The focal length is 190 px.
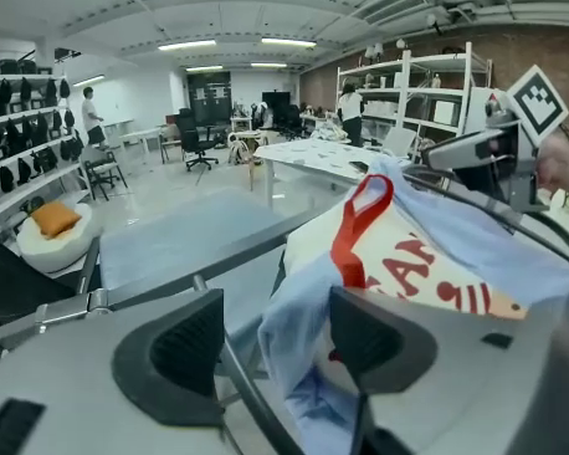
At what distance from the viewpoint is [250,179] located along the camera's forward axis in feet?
8.358

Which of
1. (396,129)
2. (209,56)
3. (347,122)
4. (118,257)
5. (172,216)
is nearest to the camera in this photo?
(118,257)

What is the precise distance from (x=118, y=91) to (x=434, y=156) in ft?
22.270

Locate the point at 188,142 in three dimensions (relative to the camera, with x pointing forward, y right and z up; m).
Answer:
(2.908, -1.759, 1.508)

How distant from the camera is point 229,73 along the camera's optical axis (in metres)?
4.212

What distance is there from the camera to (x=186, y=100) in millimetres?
4363

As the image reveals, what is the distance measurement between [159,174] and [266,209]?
3299 millimetres

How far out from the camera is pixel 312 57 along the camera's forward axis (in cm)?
429.0

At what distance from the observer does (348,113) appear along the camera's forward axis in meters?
2.672

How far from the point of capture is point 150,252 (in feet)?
1.735

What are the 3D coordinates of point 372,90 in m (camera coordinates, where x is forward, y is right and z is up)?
(2.580, 1.592, 2.360)

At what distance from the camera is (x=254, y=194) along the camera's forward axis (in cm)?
237.2

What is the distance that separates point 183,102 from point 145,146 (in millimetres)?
2676

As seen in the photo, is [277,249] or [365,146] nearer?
[277,249]

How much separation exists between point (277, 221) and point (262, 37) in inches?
176.21

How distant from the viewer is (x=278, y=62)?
14.063 ft

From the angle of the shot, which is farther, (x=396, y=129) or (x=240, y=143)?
(x=240, y=143)

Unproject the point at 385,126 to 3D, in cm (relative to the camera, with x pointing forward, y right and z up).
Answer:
(264.8, 174.3, 165.4)

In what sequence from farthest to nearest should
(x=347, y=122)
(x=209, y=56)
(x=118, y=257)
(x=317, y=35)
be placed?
(x=209, y=56) → (x=317, y=35) → (x=347, y=122) → (x=118, y=257)

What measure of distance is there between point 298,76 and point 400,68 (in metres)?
3.702

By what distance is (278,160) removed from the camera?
98.5 cm

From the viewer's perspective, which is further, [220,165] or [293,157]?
[220,165]

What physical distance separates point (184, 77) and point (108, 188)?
13.510ft
